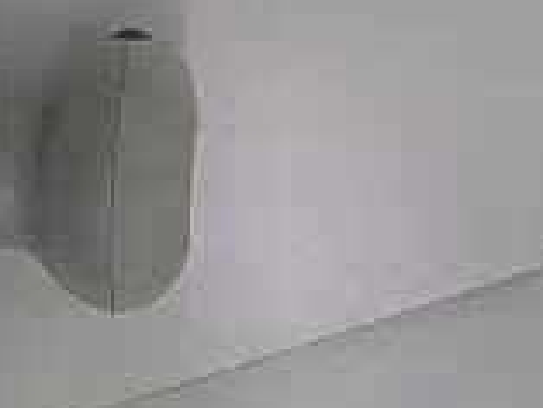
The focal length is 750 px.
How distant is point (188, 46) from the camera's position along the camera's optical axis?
9.41 inches

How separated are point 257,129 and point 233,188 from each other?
22 millimetres

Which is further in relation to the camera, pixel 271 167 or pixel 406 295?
pixel 406 295

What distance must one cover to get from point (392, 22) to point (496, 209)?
10.9 centimetres

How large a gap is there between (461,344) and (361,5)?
221 millimetres

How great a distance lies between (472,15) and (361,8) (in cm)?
6.0

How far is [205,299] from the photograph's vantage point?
0.871ft

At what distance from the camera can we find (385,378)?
0.390 meters

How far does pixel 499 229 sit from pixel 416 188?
0.061 metres

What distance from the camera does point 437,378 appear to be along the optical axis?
417 mm

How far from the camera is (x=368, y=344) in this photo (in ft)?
1.234

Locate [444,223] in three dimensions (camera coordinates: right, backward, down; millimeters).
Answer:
(73, -330, 8)

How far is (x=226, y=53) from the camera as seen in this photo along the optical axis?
24.7cm

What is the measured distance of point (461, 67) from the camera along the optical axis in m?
0.315

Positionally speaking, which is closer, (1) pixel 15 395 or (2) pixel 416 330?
(1) pixel 15 395

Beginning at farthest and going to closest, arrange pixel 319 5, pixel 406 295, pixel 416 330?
1. pixel 416 330
2. pixel 406 295
3. pixel 319 5

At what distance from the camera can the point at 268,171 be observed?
268 millimetres

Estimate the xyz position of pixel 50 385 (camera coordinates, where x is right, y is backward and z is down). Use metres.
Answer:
(-0.072, -0.238, 0.058)

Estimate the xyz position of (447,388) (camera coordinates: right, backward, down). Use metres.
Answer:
(0.095, -0.423, 0.100)

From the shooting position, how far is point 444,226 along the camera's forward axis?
0.330 metres

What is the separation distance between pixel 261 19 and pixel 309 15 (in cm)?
2.0

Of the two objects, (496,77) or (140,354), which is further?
(496,77)

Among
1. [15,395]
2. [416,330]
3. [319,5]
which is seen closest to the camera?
[15,395]
